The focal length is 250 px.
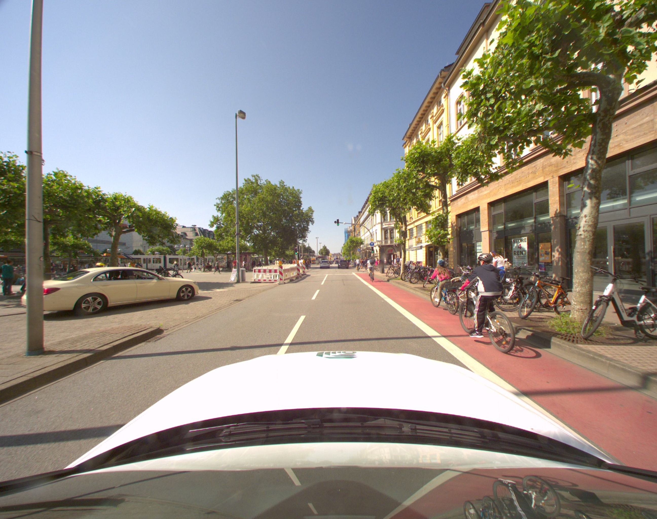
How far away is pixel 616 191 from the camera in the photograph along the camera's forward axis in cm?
1346

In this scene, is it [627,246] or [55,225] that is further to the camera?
[55,225]

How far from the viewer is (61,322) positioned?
6.54 metres

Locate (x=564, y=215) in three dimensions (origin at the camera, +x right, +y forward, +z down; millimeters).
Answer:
(9441, 10021, -1716)

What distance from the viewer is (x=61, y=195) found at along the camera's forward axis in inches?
408

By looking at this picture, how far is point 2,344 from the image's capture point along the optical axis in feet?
15.7

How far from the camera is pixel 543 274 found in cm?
647

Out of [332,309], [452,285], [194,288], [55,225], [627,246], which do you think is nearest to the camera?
[452,285]

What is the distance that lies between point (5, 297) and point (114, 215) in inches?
234

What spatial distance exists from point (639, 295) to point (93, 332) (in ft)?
33.6

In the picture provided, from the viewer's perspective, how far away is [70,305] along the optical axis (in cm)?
726

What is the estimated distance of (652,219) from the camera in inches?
338

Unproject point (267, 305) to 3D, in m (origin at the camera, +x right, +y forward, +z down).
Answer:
(-2.29, 8.58, 1.63)

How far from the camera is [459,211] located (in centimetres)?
1789

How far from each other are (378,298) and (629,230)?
1394cm

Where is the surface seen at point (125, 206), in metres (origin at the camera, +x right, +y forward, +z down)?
(-11.45, 13.52, -2.78)

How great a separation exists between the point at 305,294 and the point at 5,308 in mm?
10271

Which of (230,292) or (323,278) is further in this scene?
(323,278)

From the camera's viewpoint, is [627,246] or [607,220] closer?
[607,220]

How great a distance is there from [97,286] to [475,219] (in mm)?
19193

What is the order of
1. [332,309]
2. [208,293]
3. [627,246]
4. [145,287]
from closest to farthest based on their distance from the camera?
[332,309]
[145,287]
[208,293]
[627,246]

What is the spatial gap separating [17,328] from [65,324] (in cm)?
86

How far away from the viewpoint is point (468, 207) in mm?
16683
